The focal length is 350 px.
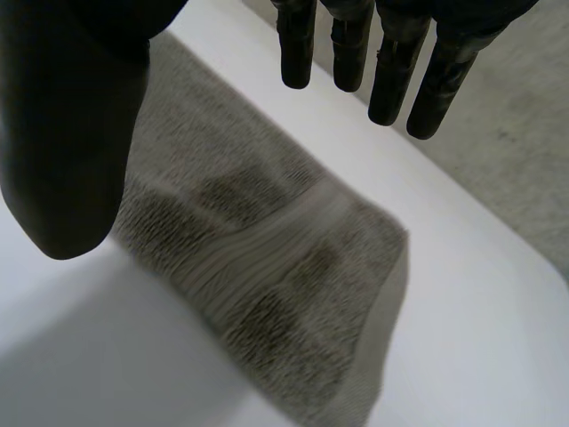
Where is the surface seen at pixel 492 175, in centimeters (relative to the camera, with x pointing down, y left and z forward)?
(-6.1, -36.9, 60.6)

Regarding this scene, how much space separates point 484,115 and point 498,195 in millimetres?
142

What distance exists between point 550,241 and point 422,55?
1.272ft

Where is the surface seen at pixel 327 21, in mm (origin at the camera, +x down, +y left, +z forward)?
(-354, -87, 653)

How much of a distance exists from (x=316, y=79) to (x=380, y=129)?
14.6 cm

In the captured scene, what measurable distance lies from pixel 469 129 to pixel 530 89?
0.100 m

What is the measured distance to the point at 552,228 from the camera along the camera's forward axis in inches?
23.14

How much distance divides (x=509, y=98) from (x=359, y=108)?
24.0cm

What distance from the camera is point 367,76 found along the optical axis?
0.649 m

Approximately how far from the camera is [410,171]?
575 millimetres

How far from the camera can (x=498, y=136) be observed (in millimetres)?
583

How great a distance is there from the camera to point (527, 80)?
1.774 ft

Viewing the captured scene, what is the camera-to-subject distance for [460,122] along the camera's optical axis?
604 mm

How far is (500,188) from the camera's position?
0.606 metres

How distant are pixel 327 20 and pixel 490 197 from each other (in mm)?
438

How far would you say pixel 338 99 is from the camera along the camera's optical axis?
0.630 m

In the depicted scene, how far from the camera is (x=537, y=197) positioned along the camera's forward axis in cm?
58.4

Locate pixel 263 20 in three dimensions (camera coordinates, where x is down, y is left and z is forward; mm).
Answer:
(-385, 36, 704)
